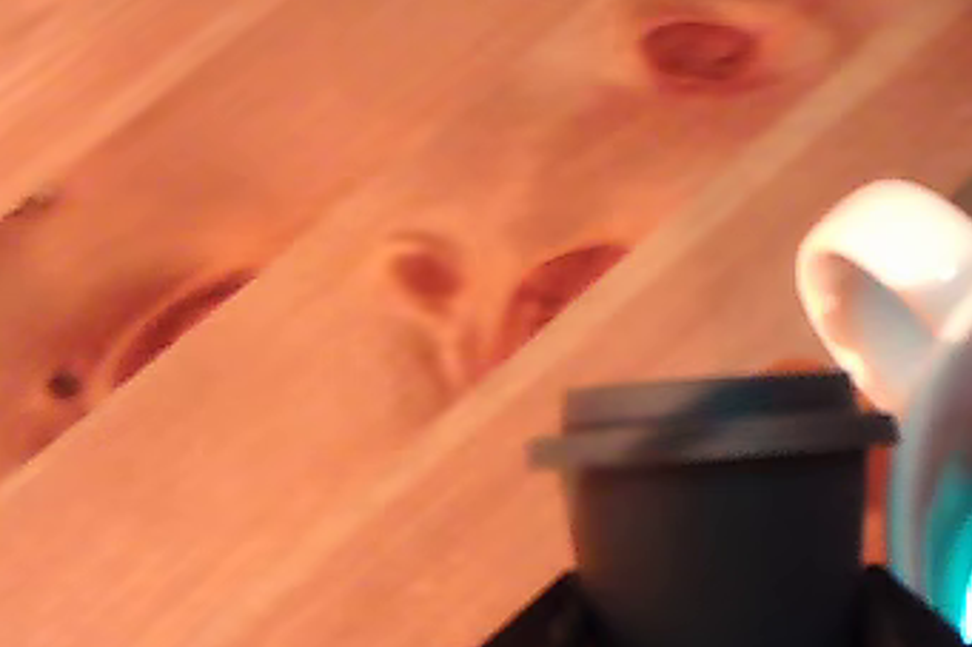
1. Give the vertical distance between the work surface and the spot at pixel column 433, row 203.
approx. 0 mm
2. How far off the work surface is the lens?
approx. 213 mm
